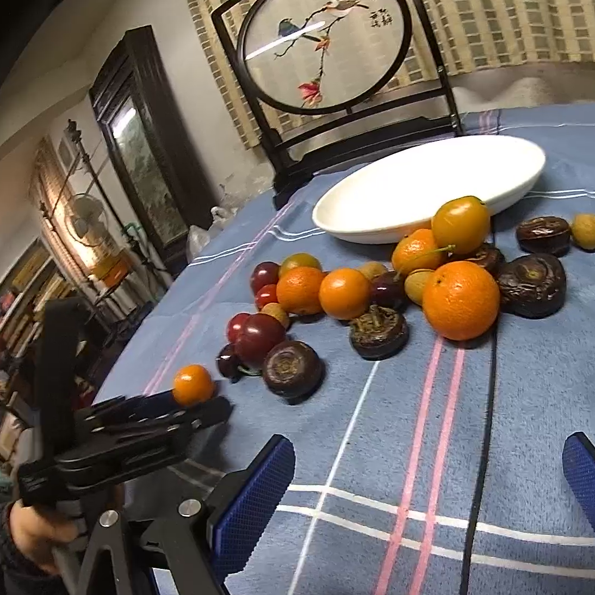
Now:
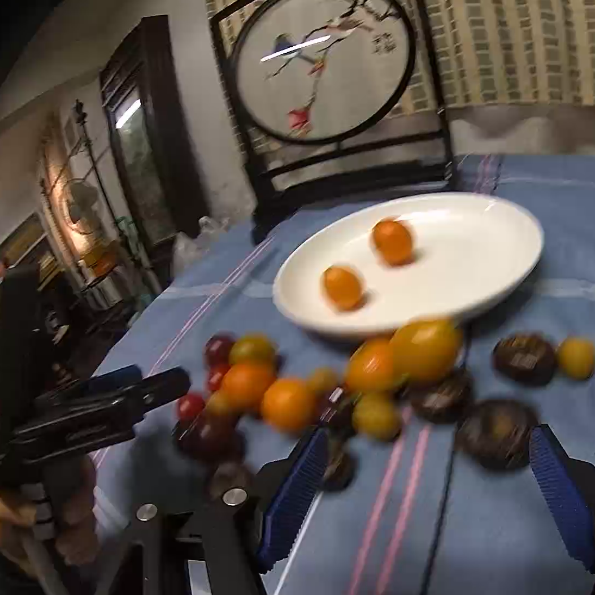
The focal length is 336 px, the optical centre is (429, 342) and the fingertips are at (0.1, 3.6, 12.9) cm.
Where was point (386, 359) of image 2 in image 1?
[427, 237]
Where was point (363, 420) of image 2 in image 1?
[413, 286]
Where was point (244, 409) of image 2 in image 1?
[297, 309]
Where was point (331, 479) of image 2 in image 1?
[388, 340]
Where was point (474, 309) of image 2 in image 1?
[495, 201]
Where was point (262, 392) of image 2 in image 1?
[317, 284]
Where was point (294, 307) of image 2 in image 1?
[334, 226]
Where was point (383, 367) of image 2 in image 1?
[425, 244]
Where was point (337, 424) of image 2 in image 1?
[391, 294]
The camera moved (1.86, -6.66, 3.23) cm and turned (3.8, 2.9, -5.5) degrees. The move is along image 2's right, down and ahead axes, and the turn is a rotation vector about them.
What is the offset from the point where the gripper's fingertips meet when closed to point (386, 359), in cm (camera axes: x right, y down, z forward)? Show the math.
In image 1: (427, 237)
Lens distortion: small
Corrected for the turn = (427, 237) rotated by (-3.8, -2.9, 5.5) degrees = (419, 260)
Disparity in y = 260 − 359 = -99 px
Pixels from centre = 260 − 342 = -82 px
Depth = (focal length × move down − pixels from centre × move ahead) ÷ disparity = (336 × (-6.66) − (-82) × 3.23) ÷ (-99) = (-2237.76 − (-264.86)) ÷ (-99) = -1972.9 ÷ (-99) = 19.9 cm
Right of the camera = (x − centre x) × depth ÷ focal length = (386 − 429) × 19.9 ÷ 336 = -2.5 cm
Down from the camera = (y − centre y) × depth ÷ focal length = (359 − 342) × 19.9 ÷ 336 = 1.0 cm
Offset = (right, down, depth) − fingertips = (-2.5, 1.0, 19.9) − (0.1, 3.6, 12.9) = (-2.6, -2.6, 7.0) cm
Between the fingers? no
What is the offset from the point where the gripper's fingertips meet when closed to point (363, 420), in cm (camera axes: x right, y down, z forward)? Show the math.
In image 1: (413, 286)
Lens distortion: small
Corrected for the turn = (413, 286) rotated by (-3.8, -2.9, 5.5) degrees = (400, 306)
Disparity in y = 306 − 420 = -114 px
Pixels from centre = 306 − 342 = -36 px
Depth = (focal length × move down − pixels from centre × move ahead) ÷ disparity = (336 × (-6.66) − (-36) × 3.23) ÷ (-114) = (-2237.76 − (-116.28)) ÷ (-114) = -2121.48 ÷ (-114) = 18.6 cm
Right of the camera ≈ -3.8 cm
Down from the camera ≈ 4.5 cm
Offset = (right, down, depth) − fingertips = (-3.8, 4.5, 18.6) − (0.1, 3.6, 12.9) = (-3.9, 0.9, 5.7) cm
Between the fingers? no
